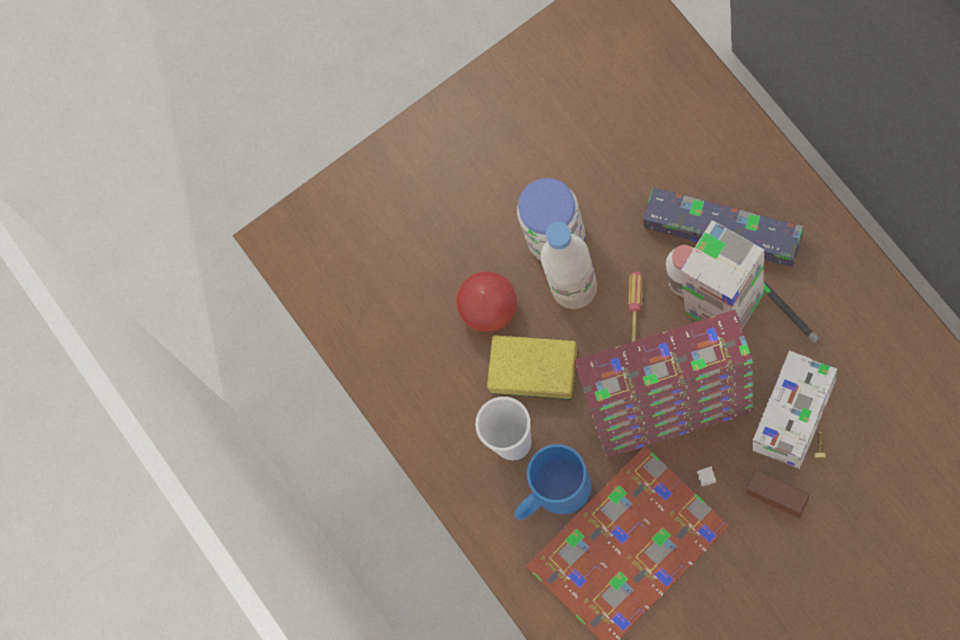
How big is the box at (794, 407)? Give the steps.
True size ≈ 13.2 cm
Edge pixels: (774, 458), (814, 360)
Size in pixels = √((814 − 774)² + (458 − 360)²) = 106 px
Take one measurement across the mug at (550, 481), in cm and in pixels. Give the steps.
True size ≈ 8.2 cm
Edge pixels: (546, 446), (554, 512)
Size in pixels = √((554 − 546)² + (512 − 446)²) = 66 px
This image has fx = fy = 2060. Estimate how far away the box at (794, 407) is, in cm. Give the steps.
Distance = focal length × true size ÷ size in pixels = 2060 × 13.2 ÷ 106 = 256.5 cm
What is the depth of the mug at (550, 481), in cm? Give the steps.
Distance = focal length × true size ÷ size in pixels = 2060 × 8.2 ÷ 66 = 255.9 cm
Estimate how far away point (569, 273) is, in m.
2.549
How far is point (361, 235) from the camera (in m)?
2.755
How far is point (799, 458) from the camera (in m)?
2.536
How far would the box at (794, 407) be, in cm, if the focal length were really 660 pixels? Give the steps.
Distance = focal length × true size ÷ size in pixels = 660 × 13.2 ÷ 106 = 82.2 cm
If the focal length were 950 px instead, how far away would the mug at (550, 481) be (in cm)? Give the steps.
Distance = focal length × true size ÷ size in pixels = 950 × 8.2 ÷ 66 = 118.0 cm
